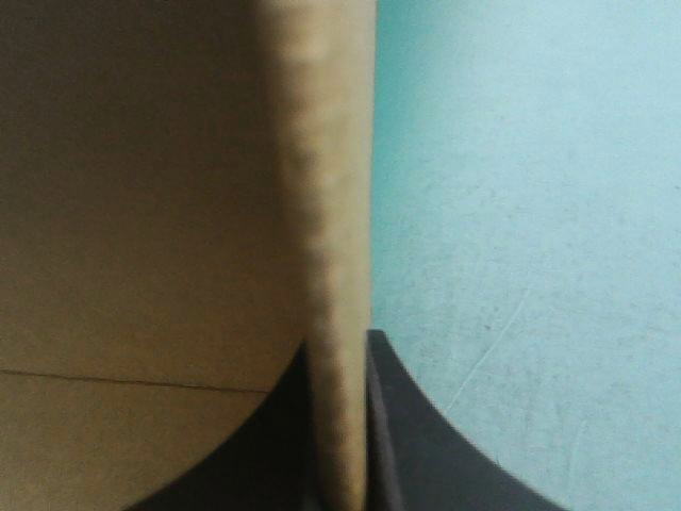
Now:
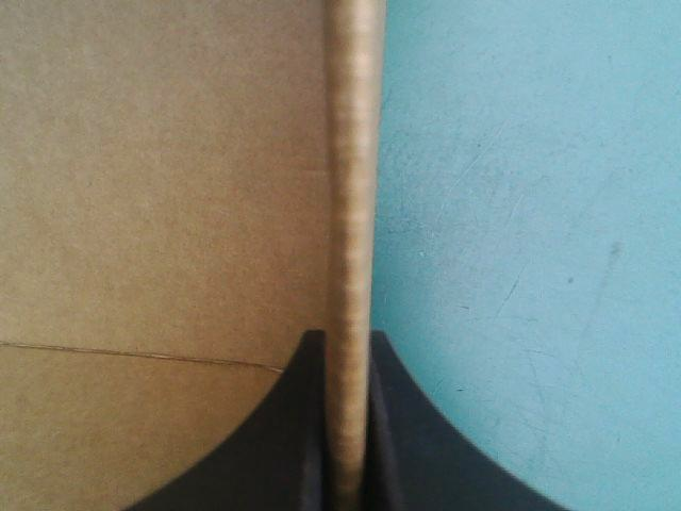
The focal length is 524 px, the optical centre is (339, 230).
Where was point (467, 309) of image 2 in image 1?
out of view
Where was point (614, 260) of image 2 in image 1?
out of view
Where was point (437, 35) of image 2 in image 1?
[415, 140]
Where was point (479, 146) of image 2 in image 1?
[499, 308]
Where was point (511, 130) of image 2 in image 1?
[552, 280]
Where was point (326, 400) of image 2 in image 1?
on the gripper
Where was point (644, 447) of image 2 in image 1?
out of view
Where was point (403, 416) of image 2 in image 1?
on the gripper
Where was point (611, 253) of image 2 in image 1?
out of view
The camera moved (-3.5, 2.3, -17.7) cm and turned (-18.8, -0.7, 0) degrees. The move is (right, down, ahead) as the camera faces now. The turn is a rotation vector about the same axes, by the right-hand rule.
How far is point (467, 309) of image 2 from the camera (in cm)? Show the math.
In image 1: out of view, so can't triangulate
Depth ≈ 37.2 cm
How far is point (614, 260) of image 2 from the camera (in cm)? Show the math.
In image 1: out of view, so can't triangulate
Depth ≈ 36.6 cm
